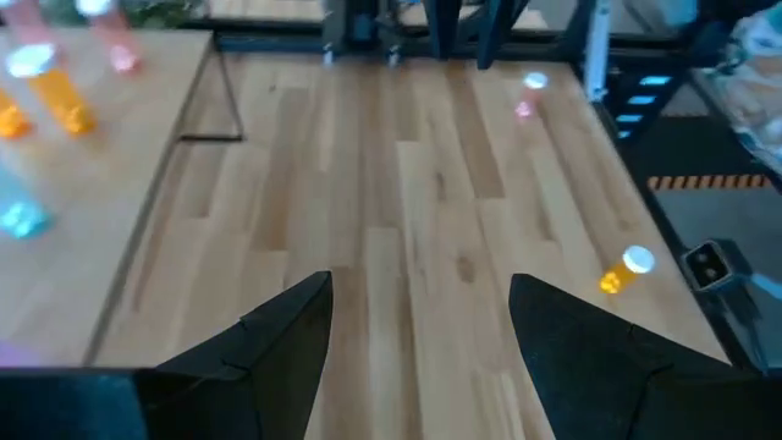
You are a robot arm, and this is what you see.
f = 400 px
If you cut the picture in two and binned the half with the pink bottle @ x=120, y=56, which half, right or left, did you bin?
left
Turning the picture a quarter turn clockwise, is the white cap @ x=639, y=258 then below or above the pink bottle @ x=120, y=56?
below
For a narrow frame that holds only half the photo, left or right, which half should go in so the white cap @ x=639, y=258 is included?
right
